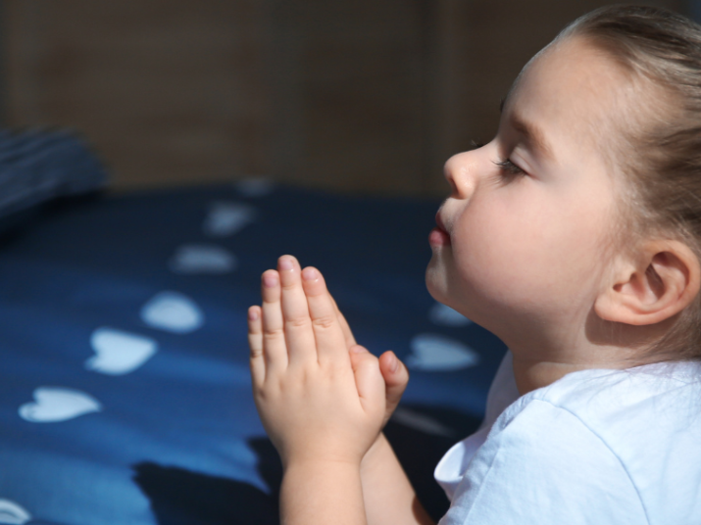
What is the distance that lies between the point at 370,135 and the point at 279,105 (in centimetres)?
40

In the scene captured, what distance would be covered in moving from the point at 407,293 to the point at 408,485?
0.48 m

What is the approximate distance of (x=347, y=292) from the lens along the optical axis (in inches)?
43.5

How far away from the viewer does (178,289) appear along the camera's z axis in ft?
3.54

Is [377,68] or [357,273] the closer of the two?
[357,273]

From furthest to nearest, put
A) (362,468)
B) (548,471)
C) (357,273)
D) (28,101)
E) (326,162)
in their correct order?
(326,162), (28,101), (357,273), (362,468), (548,471)

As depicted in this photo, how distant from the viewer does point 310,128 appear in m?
3.03

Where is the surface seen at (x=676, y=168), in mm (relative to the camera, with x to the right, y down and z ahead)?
(223, -64, 524)

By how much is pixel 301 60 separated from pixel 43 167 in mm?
1750

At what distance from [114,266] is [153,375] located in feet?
1.17

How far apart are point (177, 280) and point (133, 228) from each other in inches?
10.4

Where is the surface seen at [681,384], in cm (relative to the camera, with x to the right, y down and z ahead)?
(24, 9, 55)

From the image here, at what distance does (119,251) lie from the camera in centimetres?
122

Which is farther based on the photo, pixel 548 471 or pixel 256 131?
pixel 256 131

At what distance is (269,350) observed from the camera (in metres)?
0.62

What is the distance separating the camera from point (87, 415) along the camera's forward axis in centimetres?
74

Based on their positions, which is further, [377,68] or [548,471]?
[377,68]

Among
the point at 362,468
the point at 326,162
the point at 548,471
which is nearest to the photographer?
the point at 548,471

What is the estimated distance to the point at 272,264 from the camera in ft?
3.97

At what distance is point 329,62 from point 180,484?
2.52 metres

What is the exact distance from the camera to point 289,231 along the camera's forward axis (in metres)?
1.34

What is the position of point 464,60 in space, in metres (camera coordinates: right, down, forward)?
(0.41, -0.74, 2.75)

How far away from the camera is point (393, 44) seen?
2932mm
